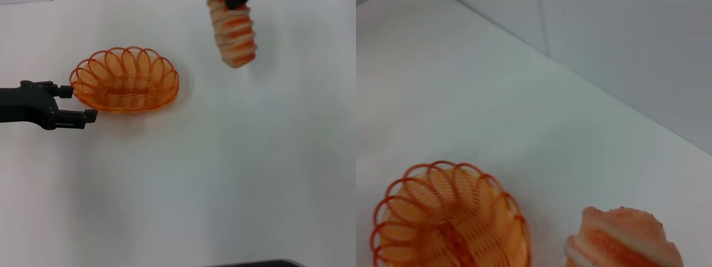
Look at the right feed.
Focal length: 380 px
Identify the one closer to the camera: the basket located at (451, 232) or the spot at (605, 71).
the basket located at (451, 232)
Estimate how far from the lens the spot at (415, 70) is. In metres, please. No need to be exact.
approximately 0.59 metres
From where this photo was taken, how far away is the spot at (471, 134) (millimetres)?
approximately 492 millimetres
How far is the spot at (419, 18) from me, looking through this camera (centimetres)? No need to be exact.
approximately 68 centimetres
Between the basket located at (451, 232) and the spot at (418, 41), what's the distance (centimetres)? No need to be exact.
approximately 37 centimetres
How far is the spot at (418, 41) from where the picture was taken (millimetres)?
approximately 636 millimetres
